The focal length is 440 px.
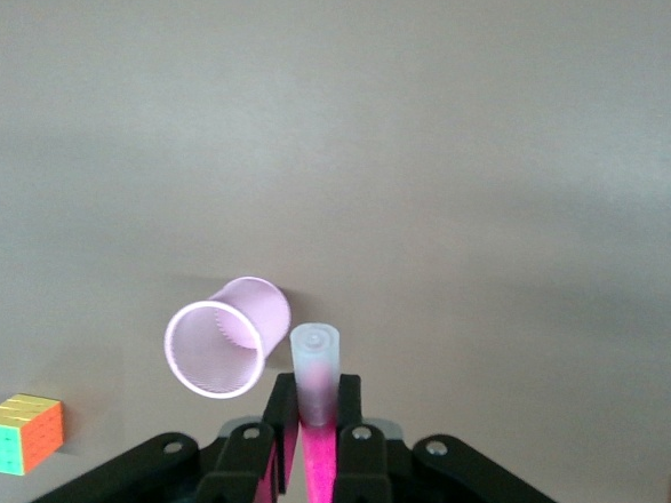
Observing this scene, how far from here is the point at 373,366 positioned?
1.525 feet

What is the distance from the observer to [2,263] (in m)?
0.515

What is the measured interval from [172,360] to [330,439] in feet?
0.913

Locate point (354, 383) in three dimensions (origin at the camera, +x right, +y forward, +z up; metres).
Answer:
(0.007, 0.151, -0.045)

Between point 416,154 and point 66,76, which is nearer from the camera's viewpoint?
point 416,154

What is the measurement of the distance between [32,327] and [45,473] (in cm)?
19.8

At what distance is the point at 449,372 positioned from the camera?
0.452 metres

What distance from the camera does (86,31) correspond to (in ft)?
1.458

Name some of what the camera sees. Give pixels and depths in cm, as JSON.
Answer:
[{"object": "marker", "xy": [316, 366], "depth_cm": 14.2}, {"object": "colour cube", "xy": [23, 433], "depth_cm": 49.0}]

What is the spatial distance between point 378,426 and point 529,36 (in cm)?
38.0

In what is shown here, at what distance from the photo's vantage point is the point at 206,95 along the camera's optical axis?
17.19 inches

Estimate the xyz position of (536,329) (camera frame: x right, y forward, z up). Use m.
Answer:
(0.198, 0.429, -0.077)

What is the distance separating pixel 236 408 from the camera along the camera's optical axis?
1.652 ft

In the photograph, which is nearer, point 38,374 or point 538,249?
point 538,249

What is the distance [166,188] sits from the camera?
1.520ft

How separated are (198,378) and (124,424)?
202 millimetres

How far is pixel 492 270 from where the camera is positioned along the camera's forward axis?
0.424 metres

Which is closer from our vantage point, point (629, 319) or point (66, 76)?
point (629, 319)
